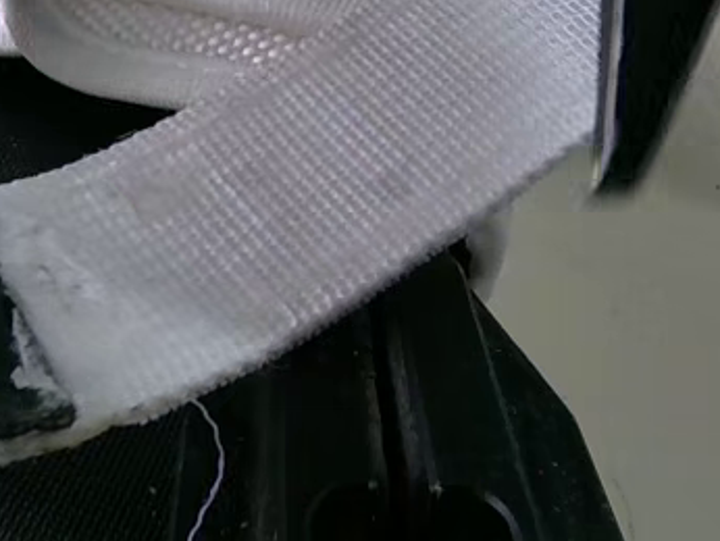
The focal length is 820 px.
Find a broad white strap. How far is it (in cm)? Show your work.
Position in the image: (173, 261)
Endpoints: (274, 65), (384, 284)
Size in the image = √((384 - 274)² + (284 - 65)²) = 245 px
True size ≈ 1.9 cm
Distance = focal length × true size / size in the image = 820 × 1.9 / 245 = 6.4 cm
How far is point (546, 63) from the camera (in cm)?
6.7
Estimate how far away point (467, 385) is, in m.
0.061
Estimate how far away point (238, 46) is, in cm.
8.3
